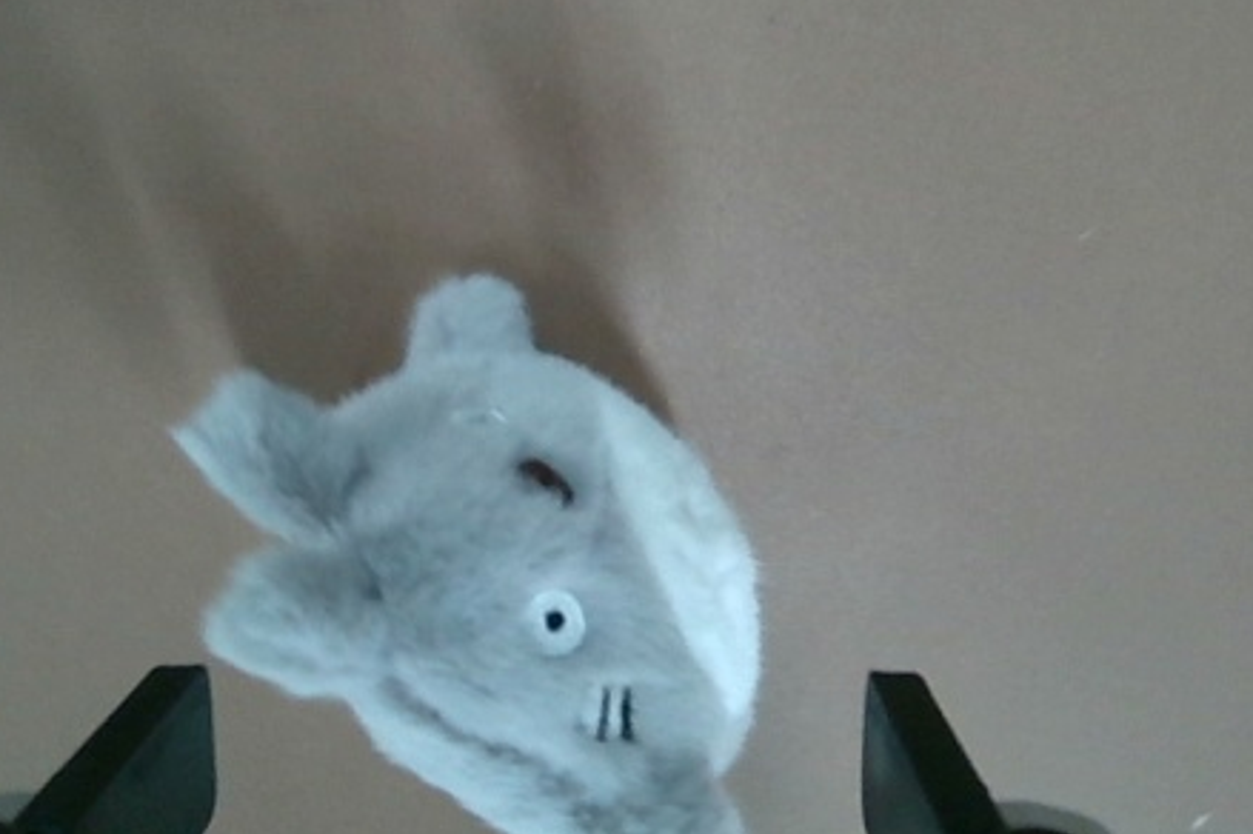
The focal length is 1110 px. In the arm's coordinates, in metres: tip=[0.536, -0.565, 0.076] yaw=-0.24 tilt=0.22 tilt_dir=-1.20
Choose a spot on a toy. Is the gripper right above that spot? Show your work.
Toy: at (500, 586)
Where the gripper would land: (535, 702)
Error right in the picture ≈ -0.004 m
Error up in the picture ≈ 0.017 m
Picture right, in the arm's axes = (cos(yaw), sin(yaw)) = (cos(-0.24), sin(-0.24)) = (0.971, -0.238)
Picture up, in the arm's axes = (-sin(yaw), cos(yaw)) = (0.238, 0.971)
Move = error right × picture right + error up × picture up = -0.004 × (0.971, -0.238) + 0.017 × (0.238, 0.971) = (0.000, 0.017) m
New position = tip + move = (0.536, -0.565) + (0.000, 0.017) = (0.536, -0.548) m
Distance to move = √(0.000² + 0.017²) = 0.017 m
Lined up (within 0.02 m)? 0.017 < 0.02, so yes
